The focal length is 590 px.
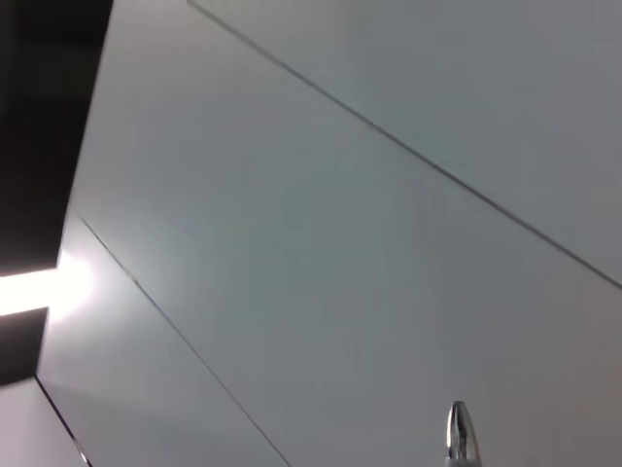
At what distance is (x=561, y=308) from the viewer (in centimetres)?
48.1

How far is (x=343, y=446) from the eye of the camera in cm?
64.5

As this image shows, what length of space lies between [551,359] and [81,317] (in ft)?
2.73

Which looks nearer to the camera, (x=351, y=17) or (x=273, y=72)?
(x=351, y=17)

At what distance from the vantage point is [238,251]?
29.10 inches

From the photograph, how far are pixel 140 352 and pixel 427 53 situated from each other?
2.095 feet

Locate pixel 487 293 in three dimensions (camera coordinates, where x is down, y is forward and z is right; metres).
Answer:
(0.052, 0.521, 0.150)

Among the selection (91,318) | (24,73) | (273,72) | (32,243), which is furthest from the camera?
(32,243)

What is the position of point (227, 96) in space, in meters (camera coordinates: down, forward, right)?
(-0.171, 0.731, -0.111)

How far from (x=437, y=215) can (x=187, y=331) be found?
0.44 metres

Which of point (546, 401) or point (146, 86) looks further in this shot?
point (146, 86)

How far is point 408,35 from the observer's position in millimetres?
560

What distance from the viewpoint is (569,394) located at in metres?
0.48

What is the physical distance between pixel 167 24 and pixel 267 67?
0.686 ft

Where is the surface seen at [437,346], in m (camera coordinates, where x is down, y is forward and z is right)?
(0.106, 0.556, 0.113)

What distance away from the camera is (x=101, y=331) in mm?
1005

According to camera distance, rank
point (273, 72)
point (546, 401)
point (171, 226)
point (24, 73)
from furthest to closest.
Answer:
point (24, 73) → point (171, 226) → point (273, 72) → point (546, 401)

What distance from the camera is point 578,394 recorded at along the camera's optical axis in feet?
1.56

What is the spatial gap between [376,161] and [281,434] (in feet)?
1.15

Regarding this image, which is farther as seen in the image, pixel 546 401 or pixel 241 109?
pixel 241 109

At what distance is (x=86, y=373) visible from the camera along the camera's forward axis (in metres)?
1.05

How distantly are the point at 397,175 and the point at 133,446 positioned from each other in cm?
66.7

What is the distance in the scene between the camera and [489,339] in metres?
0.52
